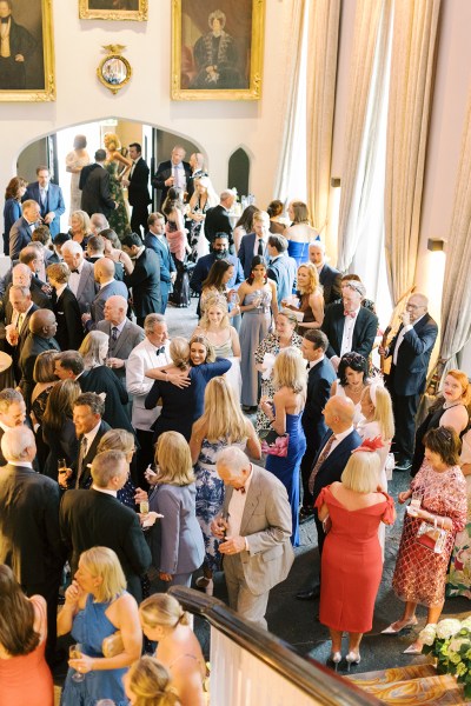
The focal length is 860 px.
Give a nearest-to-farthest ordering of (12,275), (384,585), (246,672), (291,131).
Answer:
(246,672) → (384,585) → (12,275) → (291,131)

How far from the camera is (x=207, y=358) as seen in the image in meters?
6.59

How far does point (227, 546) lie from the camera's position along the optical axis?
16.3 feet

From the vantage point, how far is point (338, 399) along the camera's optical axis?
565 cm

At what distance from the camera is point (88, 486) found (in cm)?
536

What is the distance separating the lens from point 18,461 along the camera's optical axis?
486 centimetres

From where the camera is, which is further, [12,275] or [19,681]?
[12,275]

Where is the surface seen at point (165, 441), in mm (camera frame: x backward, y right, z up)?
(-5145, -421, -534)

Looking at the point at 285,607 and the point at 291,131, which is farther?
the point at 291,131

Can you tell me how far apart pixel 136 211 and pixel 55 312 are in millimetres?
7295

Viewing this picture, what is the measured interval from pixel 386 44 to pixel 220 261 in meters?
3.72

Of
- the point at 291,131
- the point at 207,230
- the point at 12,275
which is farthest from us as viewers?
the point at 291,131

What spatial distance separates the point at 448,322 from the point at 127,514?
430cm

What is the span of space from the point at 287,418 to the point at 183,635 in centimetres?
262

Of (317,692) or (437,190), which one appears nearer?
(317,692)

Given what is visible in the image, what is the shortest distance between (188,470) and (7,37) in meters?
10.8

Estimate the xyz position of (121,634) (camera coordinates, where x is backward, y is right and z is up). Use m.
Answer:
(-4.20, -0.56, -1.38)

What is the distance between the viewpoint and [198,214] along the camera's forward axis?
1262 cm

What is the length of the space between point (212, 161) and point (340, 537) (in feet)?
36.0

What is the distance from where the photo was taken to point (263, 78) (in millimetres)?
14672

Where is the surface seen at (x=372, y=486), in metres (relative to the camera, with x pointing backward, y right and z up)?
(-5.05, 0.81, -0.79)

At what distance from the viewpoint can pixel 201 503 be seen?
599cm

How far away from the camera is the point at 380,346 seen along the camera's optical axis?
8492mm
